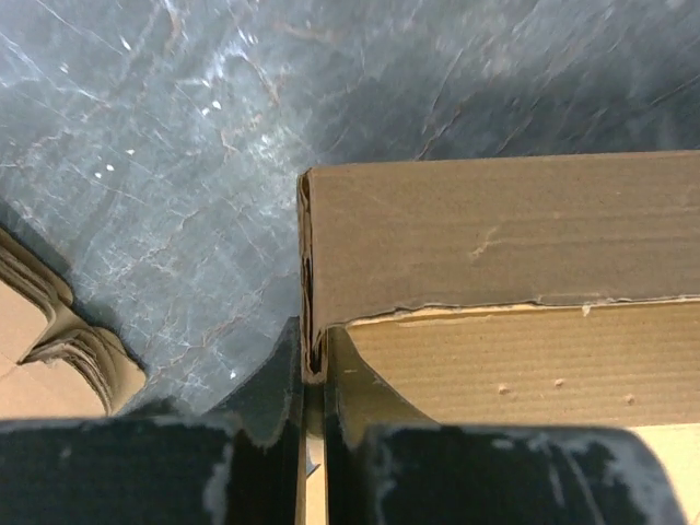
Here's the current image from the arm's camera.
The range from the camera to the spot at 371,229 is 103 mm.
Looking at the spot at 369,126 and the spot at 441,299, the camera sits closer to the spot at 441,299.
The depth at the spot at 340,106 is 205 mm.
From the spot at 242,101 to the spot at 340,106 it is 43 mm.
In camera coordinates, the spot at 593,398 has a depth of 189 mm.
Along the camera's viewing axis, the spot at 441,131 is 210 mm out.
The estimated depth of the spot at 242,101 from the camera is 202 mm.
